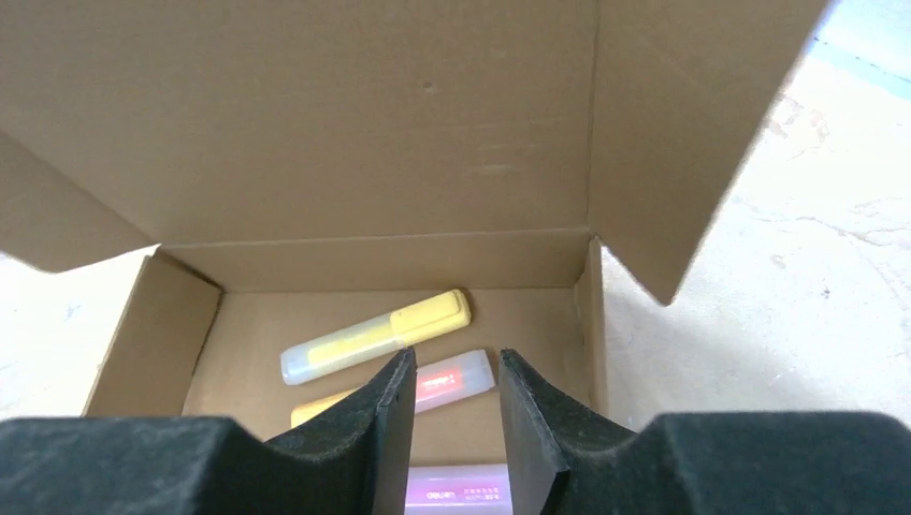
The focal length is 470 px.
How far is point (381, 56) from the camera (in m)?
0.147
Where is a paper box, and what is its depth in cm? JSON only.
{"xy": [365, 155], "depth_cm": 18.9}
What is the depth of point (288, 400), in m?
0.282
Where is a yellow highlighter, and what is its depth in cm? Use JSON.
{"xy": [437, 315], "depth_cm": 26.9}
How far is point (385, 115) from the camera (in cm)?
17.1
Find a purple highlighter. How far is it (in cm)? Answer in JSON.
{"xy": [447, 488], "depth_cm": 23.5}
